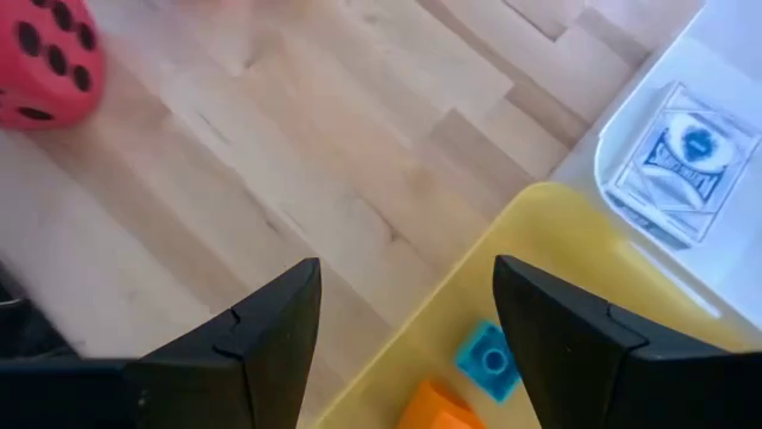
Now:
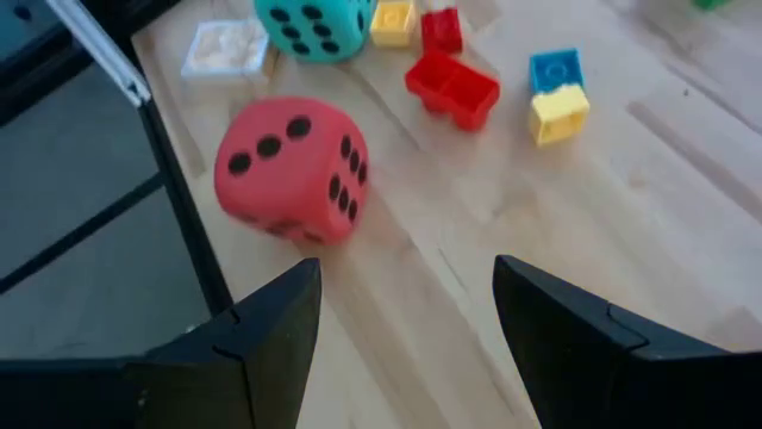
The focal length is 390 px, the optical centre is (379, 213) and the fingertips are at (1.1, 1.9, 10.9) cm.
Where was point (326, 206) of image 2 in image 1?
[24, 63]
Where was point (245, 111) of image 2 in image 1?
out of view
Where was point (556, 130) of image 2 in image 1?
out of view
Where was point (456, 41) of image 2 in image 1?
out of view
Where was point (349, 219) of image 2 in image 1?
[79, 87]
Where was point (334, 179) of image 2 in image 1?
[23, 27]
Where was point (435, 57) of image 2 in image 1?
out of view
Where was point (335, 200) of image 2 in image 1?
[37, 58]
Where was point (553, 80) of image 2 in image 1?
out of view
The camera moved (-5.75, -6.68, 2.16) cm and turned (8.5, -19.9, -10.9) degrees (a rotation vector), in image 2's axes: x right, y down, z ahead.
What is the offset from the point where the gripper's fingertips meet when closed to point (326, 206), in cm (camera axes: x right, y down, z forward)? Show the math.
Same point in image 1: (24, 63)
Lens distortion: small
With the camera's turn undone = (24, 63) rotated by (-8.5, 19.9, 10.9) degrees = (247, 110)
Disparity in y = 110 − 206 = -96 px
Pixels from centre = 110 − 213 = -103 px
Depth = (focal length × move down − pixels from centre × move ahead) / disparity = (390 × (-6.68) − (-103) × 2.16) / (-96) = (-2605.2 − (-222.48)) / (-96) = -2382.72 / (-96) = 24.8 cm
Right of the camera = (x − centre x) × depth / focal length = (326 − 379) × 24.8 / 390 = -3.4 cm
Down from the camera = (y − centre y) × depth / focal length = (206 − 213) × 24.8 / 390 = -0.4 cm
From the fingertips = (right, down, depth) − fingertips = (-3.4, -0.4, 24.8) − (1.1, 1.9, 10.9) = (-4.5, -2.3, 13.9) cm
Between the fingers? no
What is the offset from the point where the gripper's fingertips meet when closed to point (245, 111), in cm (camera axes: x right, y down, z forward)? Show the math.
Same point in image 1: out of view, so can't triangulate
Depth ≈ 25.5 cm
Right of the camera = (x − centre x) × depth / focal length = (245 − 379) × 25.5 / 390 = -8.8 cm
Down from the camera = (y − centre y) × depth / focal length = (111 − 213) × 25.5 / 390 = -6.7 cm
From the fingertips = (right, down, depth) − fingertips = (-8.8, -6.7, 25.5) − (1.1, 1.9, 10.9) = (-9.9, -8.6, 14.6) cm
Between the fingers? no
